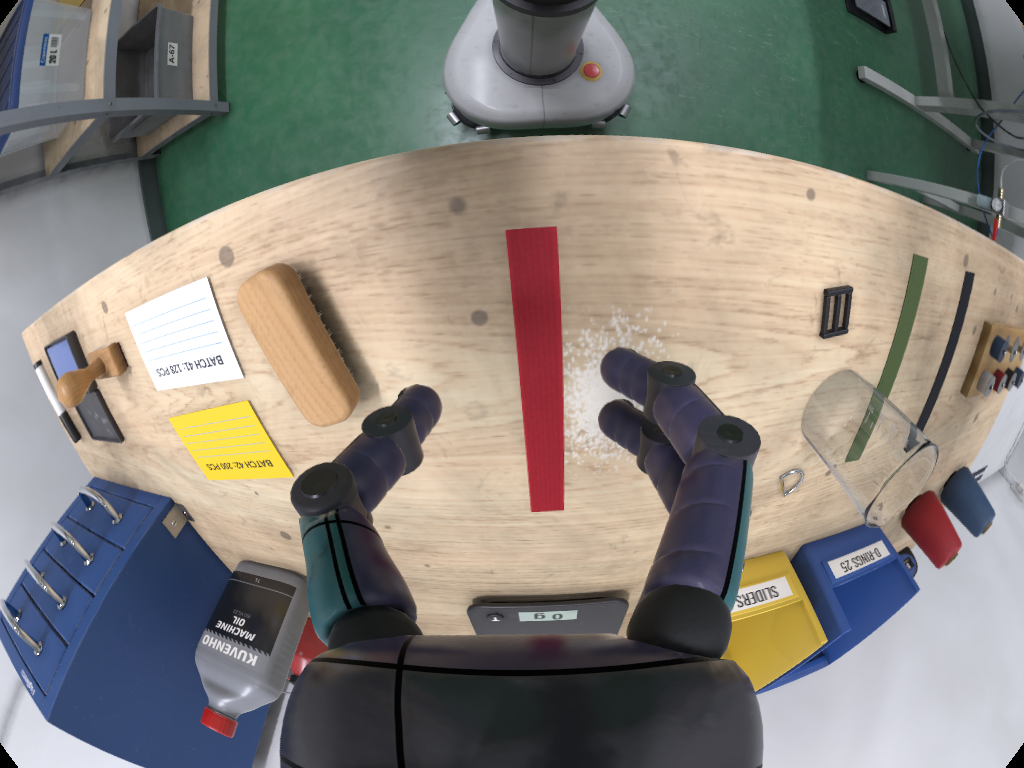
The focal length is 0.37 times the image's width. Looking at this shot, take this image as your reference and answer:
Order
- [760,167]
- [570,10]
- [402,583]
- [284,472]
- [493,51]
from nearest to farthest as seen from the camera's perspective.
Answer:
[402,583]
[760,167]
[284,472]
[570,10]
[493,51]

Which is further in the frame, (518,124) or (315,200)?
(518,124)

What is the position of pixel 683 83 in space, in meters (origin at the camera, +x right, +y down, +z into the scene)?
(0.483, -0.847, 0.745)

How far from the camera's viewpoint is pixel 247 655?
251 mm

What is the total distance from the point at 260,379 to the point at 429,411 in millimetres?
204

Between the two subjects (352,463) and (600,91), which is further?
(600,91)

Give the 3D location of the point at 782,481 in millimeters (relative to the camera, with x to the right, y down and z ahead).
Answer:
(229, 83, 255)

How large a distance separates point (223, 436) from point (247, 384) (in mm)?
73

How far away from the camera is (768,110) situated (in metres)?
0.742

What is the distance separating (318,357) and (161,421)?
0.843ft

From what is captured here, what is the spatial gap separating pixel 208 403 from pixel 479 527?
24.7 centimetres

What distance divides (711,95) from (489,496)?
1.190m

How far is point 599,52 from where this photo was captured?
550 millimetres

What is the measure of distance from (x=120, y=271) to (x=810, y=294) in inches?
19.79

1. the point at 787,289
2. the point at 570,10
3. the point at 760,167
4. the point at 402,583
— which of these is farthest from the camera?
the point at 570,10

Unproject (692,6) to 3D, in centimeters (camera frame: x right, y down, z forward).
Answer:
(52.1, -109.0, 60.0)

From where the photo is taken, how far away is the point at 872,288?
0.558 ft

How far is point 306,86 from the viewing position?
0.758 metres

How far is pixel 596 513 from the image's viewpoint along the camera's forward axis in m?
0.276

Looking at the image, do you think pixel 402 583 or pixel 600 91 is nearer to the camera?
pixel 402 583

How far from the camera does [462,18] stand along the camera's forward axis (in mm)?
677

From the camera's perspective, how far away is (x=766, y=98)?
723 mm

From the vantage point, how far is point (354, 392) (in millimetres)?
198
